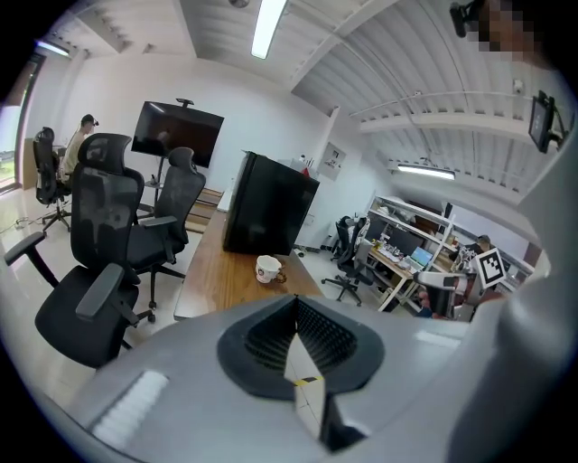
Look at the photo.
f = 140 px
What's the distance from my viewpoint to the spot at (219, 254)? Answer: roughly 60.1 cm
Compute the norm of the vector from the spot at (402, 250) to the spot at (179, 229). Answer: roughly 318.6 cm
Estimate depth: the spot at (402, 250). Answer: roughly 209.1 cm
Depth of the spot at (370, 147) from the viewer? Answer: roughly 267.2 cm
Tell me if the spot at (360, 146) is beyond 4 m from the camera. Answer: no
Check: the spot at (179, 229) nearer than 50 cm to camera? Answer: no
